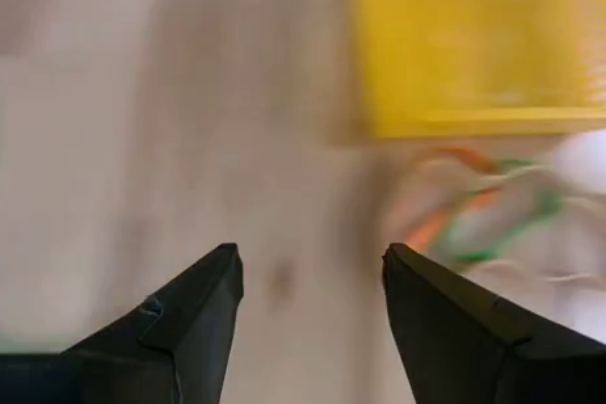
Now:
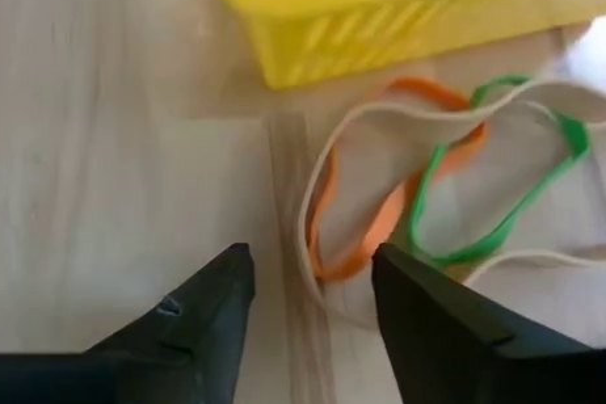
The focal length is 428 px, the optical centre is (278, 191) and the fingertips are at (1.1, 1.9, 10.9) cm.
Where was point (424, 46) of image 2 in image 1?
[474, 130]
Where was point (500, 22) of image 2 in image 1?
[518, 129]
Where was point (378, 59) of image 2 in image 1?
[444, 132]
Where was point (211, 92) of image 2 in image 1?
[339, 132]
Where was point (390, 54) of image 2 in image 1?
[452, 131]
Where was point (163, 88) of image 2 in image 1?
[310, 123]
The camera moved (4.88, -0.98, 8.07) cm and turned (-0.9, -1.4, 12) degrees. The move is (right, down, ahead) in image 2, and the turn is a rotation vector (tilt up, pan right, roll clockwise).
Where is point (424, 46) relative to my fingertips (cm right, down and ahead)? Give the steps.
In image 1: (474, 130)
Lens distortion: small
Without the rotation = (474, 130) rotated by (0.9, 1.4, -12) degrees = (469, 81)
Shift in x = 469 - 424 = 45 px
Pixels from centre = 469 - 278 = 191 px
Depth = (focal length × move right - pixels from centre × move ahead) / shift = (428 × 4.88 - 191 × 8.07) / 45 = (2088.64 - 1541.37) / 45 = 547.27 / 45 = 12.2 cm
Right of the camera = (x - centre x) × depth / focal length = (424 - 278) × 12.2 / 428 = 4.2 cm
Down from the camera = (y - centre y) × depth / focal length = (46 - 191) × 12.2 / 428 = -4.1 cm
Offset = (right, down, depth) - fingertips = (4.2, -4.1, 12.2) - (1.1, 1.9, 10.9) = (3.1, -6.0, 1.3) cm
Between the fingers? no
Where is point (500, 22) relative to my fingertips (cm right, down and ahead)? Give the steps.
In image 1: (518, 129)
Lens distortion: small
Without the rotation = (518, 129) rotated by (0.9, 1.4, -12) degrees = (513, 71)
Shift in y = 71 - 22 = 49 px
Pixels from centre = 71 - 191 = -120 px
Depth = (focal length × move down - pixels from centre × move ahead) / shift = (428 × (-0.98) - (-120) × 8.07) / 49 = (-419.44 - (-968.4)) / 49 = 548.96 / 49 = 11.2 cm
Right of the camera = (x - centre x) × depth / focal length = (500 - 278) × 11.2 / 428 = 5.8 cm
Down from the camera = (y - centre y) × depth / focal length = (22 - 191) × 11.2 / 428 = -4.4 cm
Offset = (right, down, depth) - fingertips = (5.8, -4.4, 11.2) - (1.1, 1.9, 10.9) = (4.7, -6.3, 0.3) cm
Between the fingers? no
